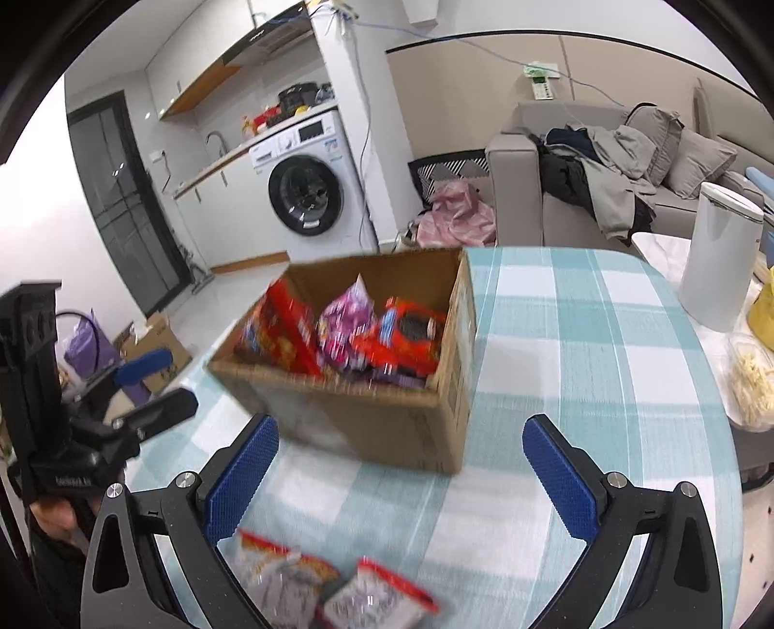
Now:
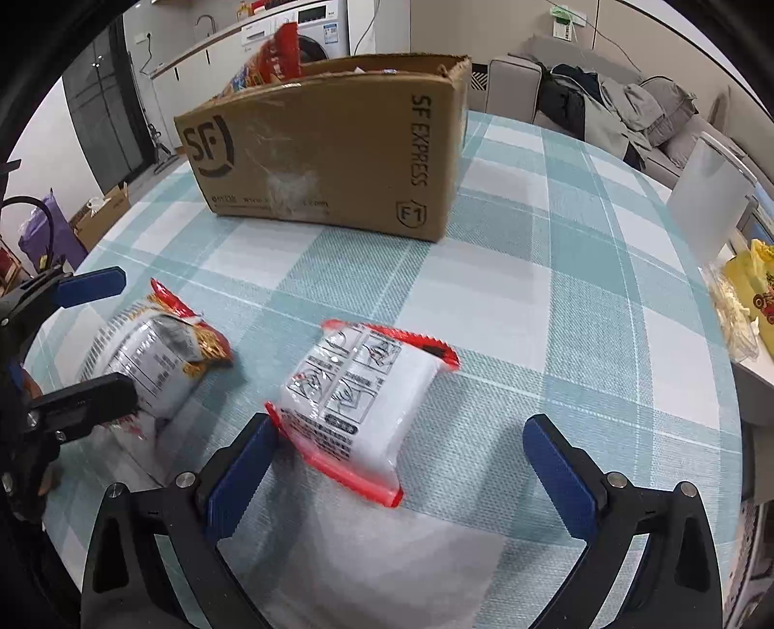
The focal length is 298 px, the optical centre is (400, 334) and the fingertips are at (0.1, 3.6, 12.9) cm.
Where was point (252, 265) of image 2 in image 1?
[309, 496]
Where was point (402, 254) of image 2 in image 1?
[428, 490]
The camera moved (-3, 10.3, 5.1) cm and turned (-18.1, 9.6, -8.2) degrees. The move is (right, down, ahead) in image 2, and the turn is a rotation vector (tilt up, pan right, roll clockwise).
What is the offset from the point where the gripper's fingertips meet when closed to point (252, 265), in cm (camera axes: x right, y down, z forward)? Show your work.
Same point in image 1: (309, 496)
Lens distortion: too large to triangulate
Depth by eye: about 18.9 cm
Right of the camera: about -10.5 cm
Down from the camera: about -4.9 cm
Offset = (right, down, depth) - fingertips = (-10.5, -4.9, 18.9) - (0.1, 3.6, 12.9) = (-10.6, -8.5, 6.0) cm
Between the fingers? no
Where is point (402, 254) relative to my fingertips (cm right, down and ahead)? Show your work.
Same point in image 1: (428, 490)
Lens distortion: too large to triangulate
Depth by eye: about 19.0 cm
Right of the camera: about 0.1 cm
Down from the camera: about -5.3 cm
Offset = (right, down, depth) - fingertips = (0.1, -5.3, 19.0) - (0.1, 3.6, 12.9) = (0.0, -8.9, 6.1) cm
Between the fingers? no
